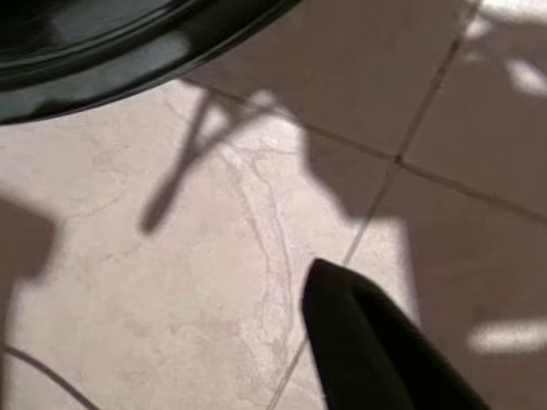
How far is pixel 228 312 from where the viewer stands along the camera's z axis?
49.7 cm

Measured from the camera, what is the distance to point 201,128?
0.462 m

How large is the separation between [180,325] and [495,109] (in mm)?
199

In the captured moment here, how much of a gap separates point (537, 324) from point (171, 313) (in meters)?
0.190

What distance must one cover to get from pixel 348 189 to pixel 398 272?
0.170 feet

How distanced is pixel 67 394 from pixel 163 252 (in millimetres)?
124

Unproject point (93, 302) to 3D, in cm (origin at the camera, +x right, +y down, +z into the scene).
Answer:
(-10.7, 5.8, 50.7)

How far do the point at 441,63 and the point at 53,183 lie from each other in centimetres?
20.8

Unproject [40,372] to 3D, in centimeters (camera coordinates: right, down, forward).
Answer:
(-14.7, 10.5, 53.0)

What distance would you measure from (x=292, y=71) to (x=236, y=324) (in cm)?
14.4

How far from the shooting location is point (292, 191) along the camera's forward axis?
0.467m

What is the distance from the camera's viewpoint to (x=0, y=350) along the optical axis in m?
0.530

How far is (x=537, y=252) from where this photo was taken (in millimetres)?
460

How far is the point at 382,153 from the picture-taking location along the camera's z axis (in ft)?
1.488

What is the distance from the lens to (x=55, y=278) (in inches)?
19.97

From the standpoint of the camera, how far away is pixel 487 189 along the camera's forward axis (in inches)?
17.84

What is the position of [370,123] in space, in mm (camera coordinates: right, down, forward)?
(43, -38, 450)

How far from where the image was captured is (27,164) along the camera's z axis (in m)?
0.483
